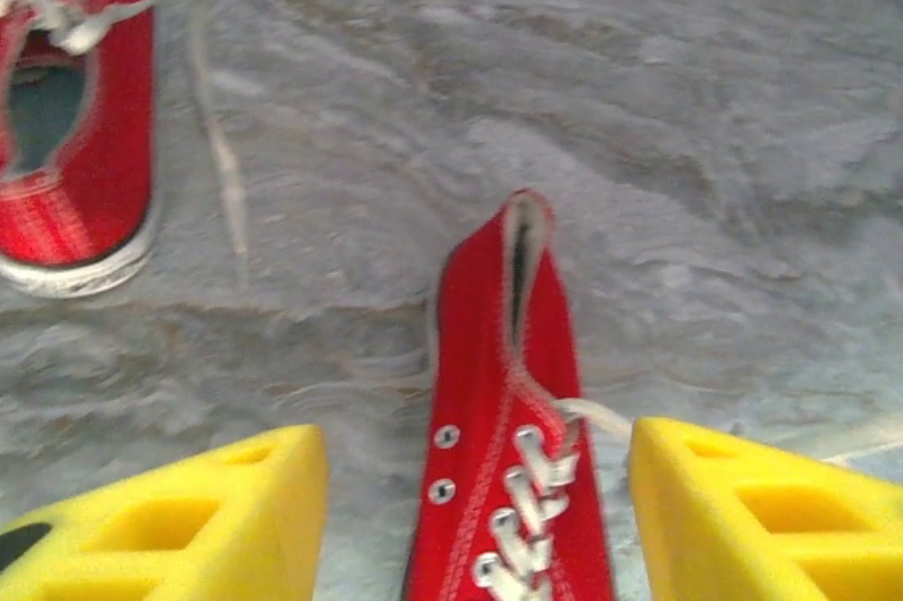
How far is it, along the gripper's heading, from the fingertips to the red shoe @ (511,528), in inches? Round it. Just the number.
3

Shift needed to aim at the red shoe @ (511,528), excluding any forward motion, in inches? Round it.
right 1 and down 4

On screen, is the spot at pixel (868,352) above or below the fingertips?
above

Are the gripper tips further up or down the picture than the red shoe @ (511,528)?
up

